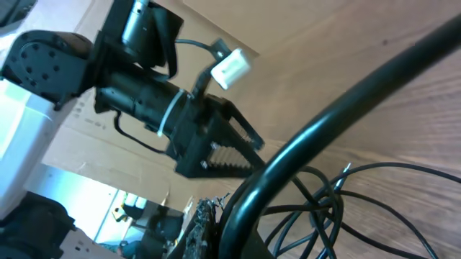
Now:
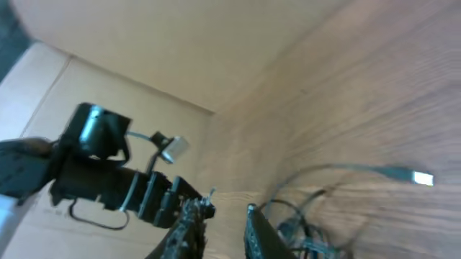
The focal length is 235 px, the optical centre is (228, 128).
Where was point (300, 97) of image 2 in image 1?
[377, 48]
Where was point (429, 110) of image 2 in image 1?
out of view
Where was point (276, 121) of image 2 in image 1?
[337, 72]
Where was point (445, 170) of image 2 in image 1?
out of view
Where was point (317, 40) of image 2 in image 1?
out of view
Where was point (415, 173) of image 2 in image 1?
out of view
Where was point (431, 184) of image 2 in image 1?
out of view
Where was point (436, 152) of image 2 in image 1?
out of view
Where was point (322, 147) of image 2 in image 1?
[395, 110]
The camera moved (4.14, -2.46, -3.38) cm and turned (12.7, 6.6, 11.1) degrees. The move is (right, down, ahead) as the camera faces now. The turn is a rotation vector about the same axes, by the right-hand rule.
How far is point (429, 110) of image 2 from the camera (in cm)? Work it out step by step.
In image 1: out of view, so can't triangulate
Estimated depth ≈ 27.1 cm
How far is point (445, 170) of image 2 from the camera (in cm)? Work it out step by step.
In image 1: out of view, so can't triangulate
Estimated depth ≈ 24.0 cm
